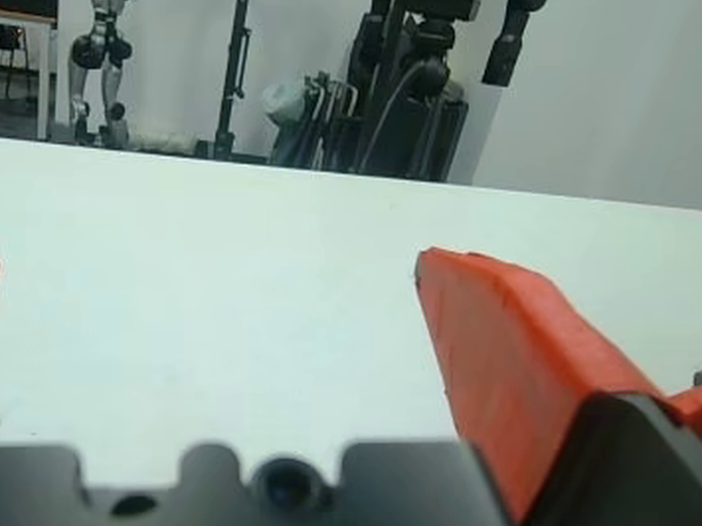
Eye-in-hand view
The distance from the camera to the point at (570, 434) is 8.2 centimeters.
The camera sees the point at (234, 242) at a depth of 44.2 centimeters.
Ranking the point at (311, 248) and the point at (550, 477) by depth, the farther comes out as the point at (311, 248).
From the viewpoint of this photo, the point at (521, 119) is 220.6 centimeters away.
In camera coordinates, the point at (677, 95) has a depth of 237.2 centimeters.
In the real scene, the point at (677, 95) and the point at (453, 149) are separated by 75.1 centimeters, point to point.
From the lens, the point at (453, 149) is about 228.6 centimeters away.
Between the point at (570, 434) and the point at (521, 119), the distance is 224.0 centimeters.
